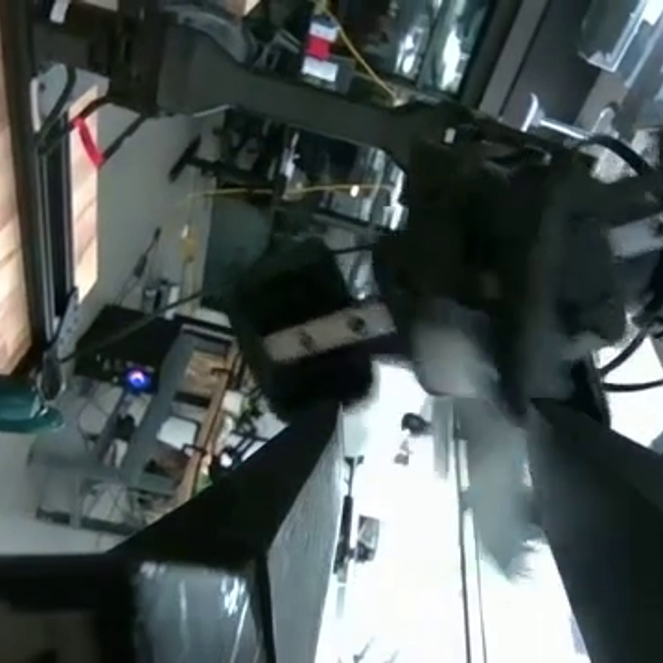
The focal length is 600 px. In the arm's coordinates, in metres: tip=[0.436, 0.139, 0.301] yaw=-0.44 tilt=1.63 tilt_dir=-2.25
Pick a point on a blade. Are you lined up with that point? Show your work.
Blade: pixel (450, 350)
Spot straight below the gripper: left of the image
Error right in the image ≈ -0.042 m, after correcting for the viewing angle (in raw pixels, the point is right of the landing spot)
Error up in the image ≈ -0.085 m
Image right, in the arm's axes = (cos(yaw), sin(yaw)) = (cos(-0.44), sin(-0.44)) = (0.905, -0.426)
Image up, in the arm's axes = (-sin(yaw), cos(yaw)) = (0.426, 0.905)
Move = error right · image right + error up · image up = -0.042 · (0.905, -0.426) + (-0.085) · (0.426, 0.905) = (-0.074, -0.059) m
New position = tip + move = (0.436, 0.139) + (-0.074, -0.059) = (0.362, 0.080) m
Distance to move = √((-0.074)² + (-0.059)²) = 0.095 m
Lined up (within 0.02 m)? 0.095 ≥ 0.02, so no
